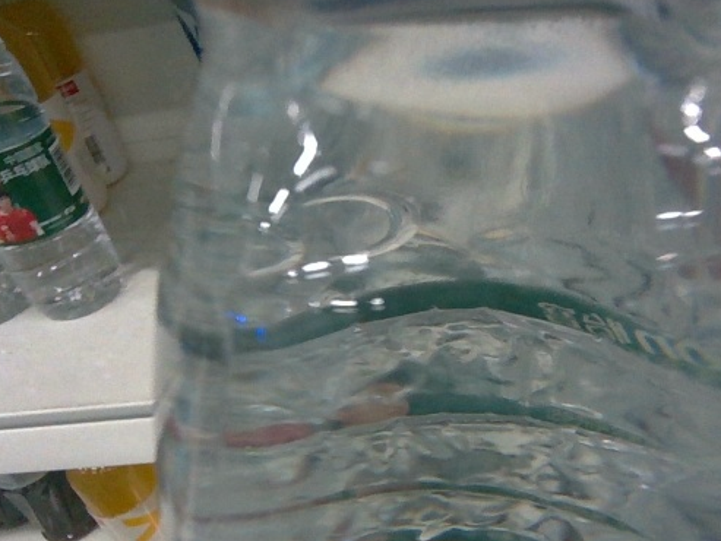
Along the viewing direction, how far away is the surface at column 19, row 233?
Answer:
~0.355 m.
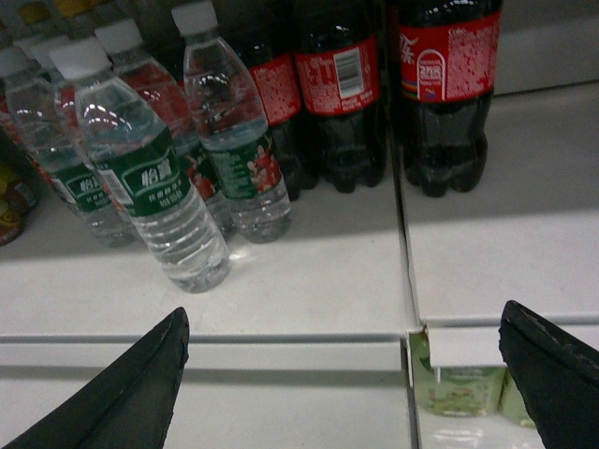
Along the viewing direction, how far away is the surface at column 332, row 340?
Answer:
~0.304 m.
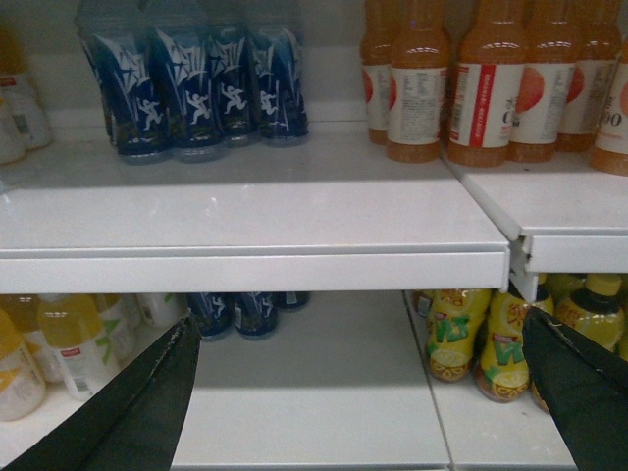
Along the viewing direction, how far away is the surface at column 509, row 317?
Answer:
~0.454 m.
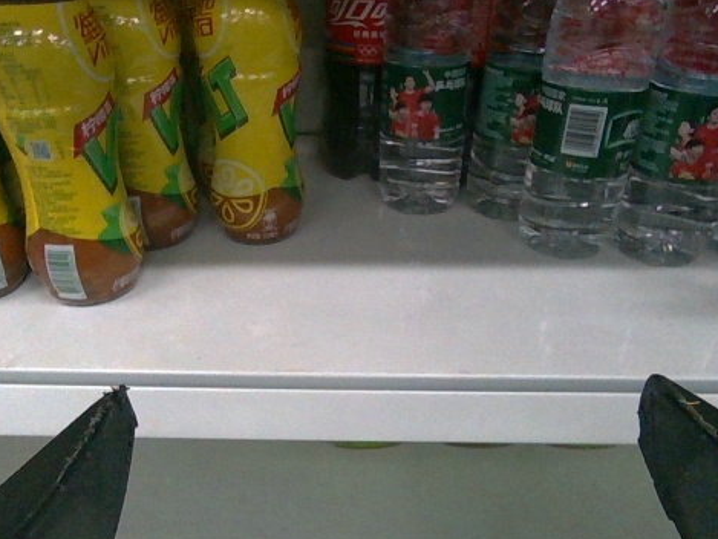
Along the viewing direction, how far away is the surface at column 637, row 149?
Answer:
~0.409 m.
